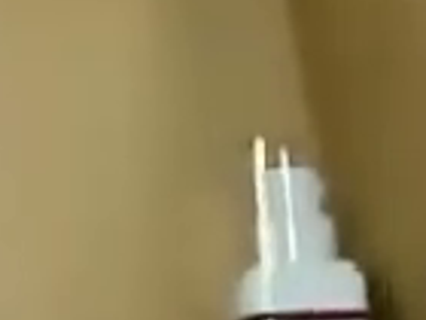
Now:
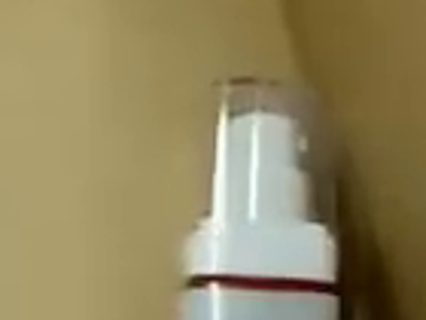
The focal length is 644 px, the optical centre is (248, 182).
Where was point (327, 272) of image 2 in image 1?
[359, 304]
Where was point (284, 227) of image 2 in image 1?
[320, 265]
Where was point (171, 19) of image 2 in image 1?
[210, 63]
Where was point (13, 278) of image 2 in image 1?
[51, 287]
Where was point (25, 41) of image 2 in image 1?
[73, 66]
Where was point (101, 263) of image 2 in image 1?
[136, 280]
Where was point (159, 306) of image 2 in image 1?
out of view
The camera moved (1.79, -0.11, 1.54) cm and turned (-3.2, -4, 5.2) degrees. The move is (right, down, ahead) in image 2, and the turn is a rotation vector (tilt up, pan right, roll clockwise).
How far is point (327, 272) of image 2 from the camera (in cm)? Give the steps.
Same point in image 1: (359, 304)
Lens distortion: small
With the camera's turn undone = (359, 304) rotated by (3.2, 4, -5.2) degrees = (414, 256)
Disparity in x = 414 - 327 = 87 px
Pixels from centre = 414 - 248 = 166 px
Depth = (focal length × move right - pixels from centre × move ahead) / disparity = (644 × 1.79 - 166 × 1.54) / 87 = (1152.76 - 255.64) / 87 = 897.12 / 87 = 10.3 cm
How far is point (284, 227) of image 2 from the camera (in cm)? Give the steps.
Same point in image 1: (320, 265)
Lens distortion: small
With the camera's turn undone = (320, 265) rotated by (3.2, 4, -5.2) degrees = (371, 220)
Disparity in x = 371 - 284 = 87 px
Pixels from centre = 371 - 248 = 123 px
Depth = (focal length × move right - pixels from centre × move ahead) / disparity = (644 × 1.79 - 123 × 1.54) / 87 = (1152.76 - 189.42) / 87 = 963.34 / 87 = 11.1 cm
